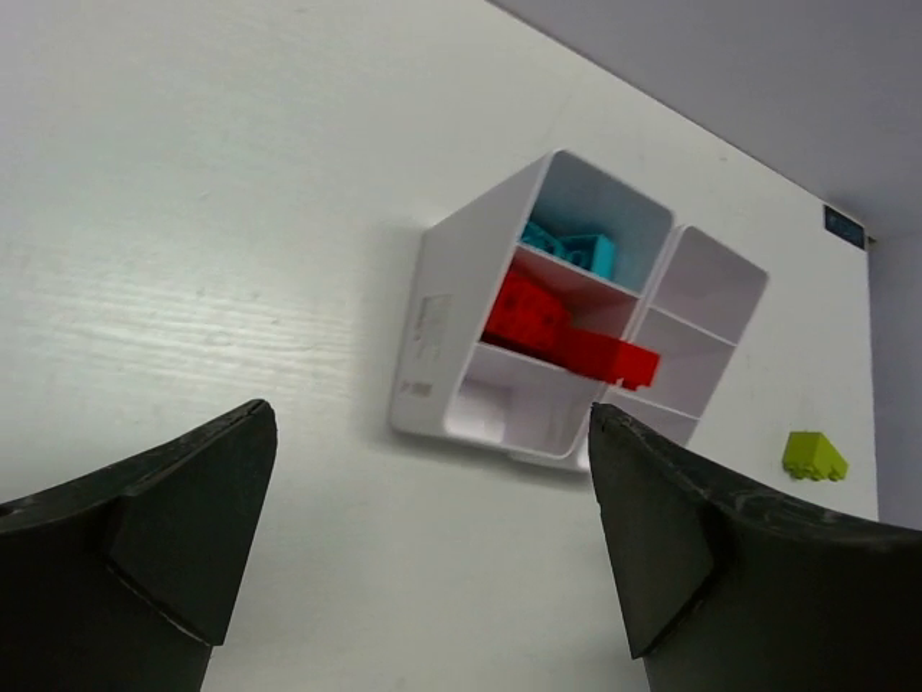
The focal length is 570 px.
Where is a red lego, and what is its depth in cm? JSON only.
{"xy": [597, 356], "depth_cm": 30.4}
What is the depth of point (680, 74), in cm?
50.5
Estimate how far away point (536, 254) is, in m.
0.293
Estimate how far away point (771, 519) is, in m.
0.073
